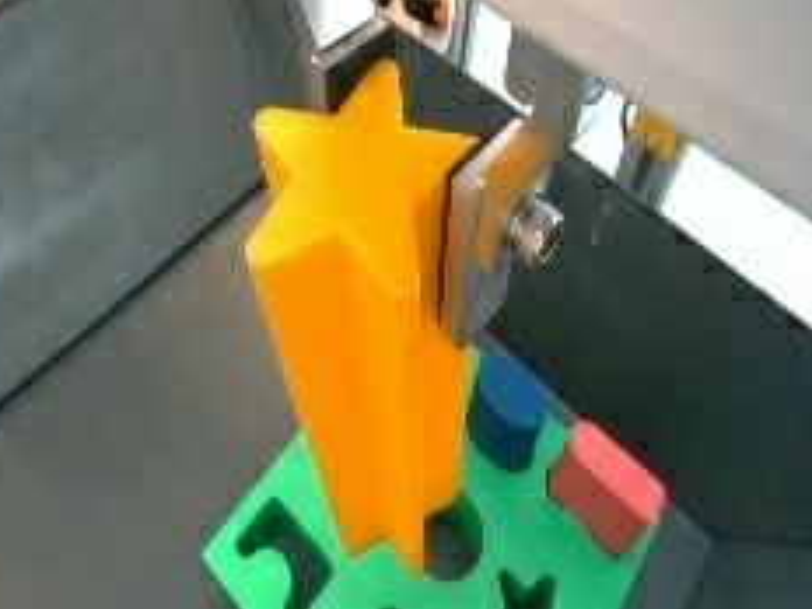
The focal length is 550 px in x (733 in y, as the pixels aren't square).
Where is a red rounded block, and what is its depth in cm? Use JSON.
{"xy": [593, 481], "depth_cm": 35.1}
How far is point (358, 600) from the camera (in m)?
0.358
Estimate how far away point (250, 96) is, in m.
0.580
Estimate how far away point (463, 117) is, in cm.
45.0
